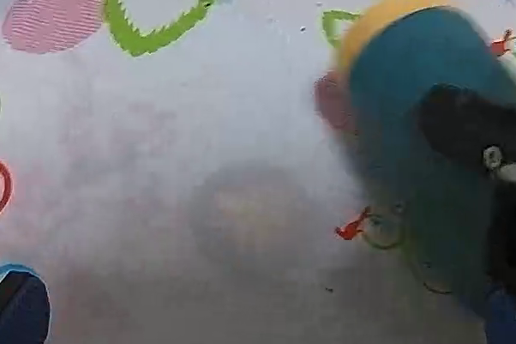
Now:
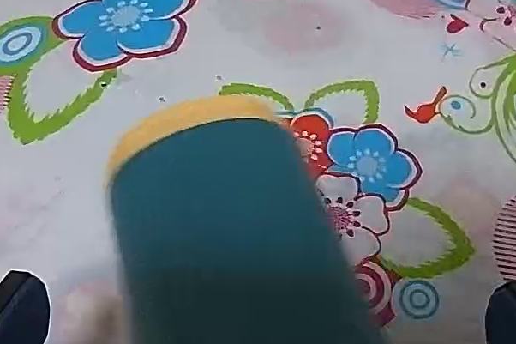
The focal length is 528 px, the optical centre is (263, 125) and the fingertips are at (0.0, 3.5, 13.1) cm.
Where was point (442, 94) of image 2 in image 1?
[508, 35]
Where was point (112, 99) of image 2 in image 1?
[218, 19]
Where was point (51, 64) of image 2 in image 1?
out of view
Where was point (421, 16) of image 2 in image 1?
out of view
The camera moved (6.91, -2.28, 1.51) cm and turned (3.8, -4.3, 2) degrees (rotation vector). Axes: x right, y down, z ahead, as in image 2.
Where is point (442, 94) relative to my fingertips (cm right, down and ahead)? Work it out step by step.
Match in image 1: (508, 35)
Lens distortion: too large to triangulate
Estimated depth ~ 24.9 cm
Right of the camera ~ 8.8 cm
Down from the camera ~ -1.5 cm
Offset = (right, down, depth) - fingertips = (8.8, -1.5, 24.9) - (0.0, 3.5, 13.1) = (8.8, -5.0, 11.8) cm
Is that point where the fingertips would close? no
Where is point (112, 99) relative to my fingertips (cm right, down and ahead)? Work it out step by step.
Match in image 1: (218, 19)
Lens distortion: small
Corrected for the turn = (218, 19) rotated by (-3.8, 4.3, -2) degrees = (255, 56)
Parallax in x = 255 - 112 = 143 px
Pixels from centre = 255 - 263 = -8 px
Depth = (focal length * move right - pixels from centre * move ahead) / parallax = (528 * 6.91 - (-8) * 1.51) / 143 = (3648.48 - (-12.08)) / 143 = 3660.56 / 143 = 25.6 cm
Right of the camera ~ -7.5 cm
Down from the camera ~ -1.3 cm
Offset = (right, down, depth) - fingertips = (-7.5, -1.3, 25.6) - (0.0, 3.5, 13.1) = (-7.5, -4.8, 12.5) cm
Is that point where the fingertips would close? no
